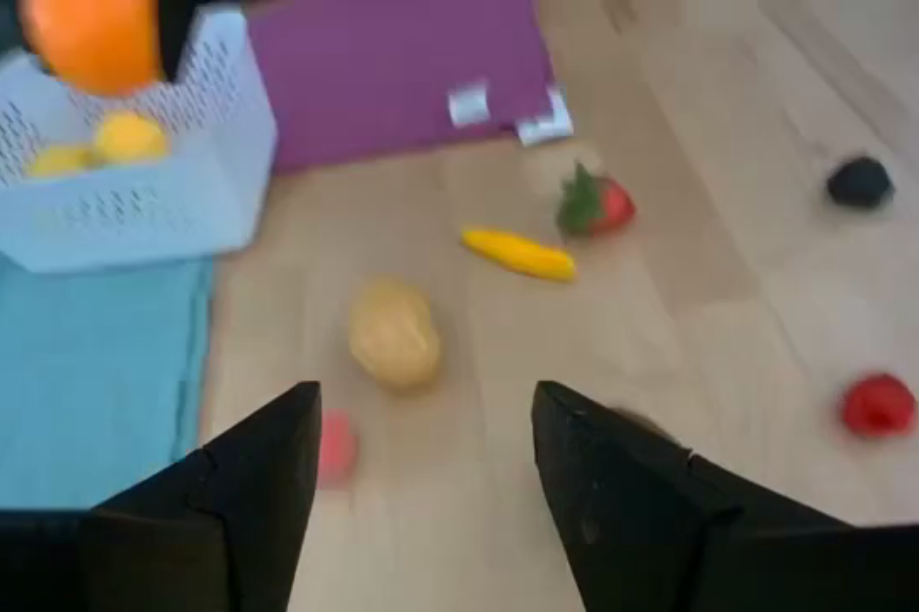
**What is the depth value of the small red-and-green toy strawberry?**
I'd estimate 28.1 cm.

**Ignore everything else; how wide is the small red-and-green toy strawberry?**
Around 3.6 cm across.

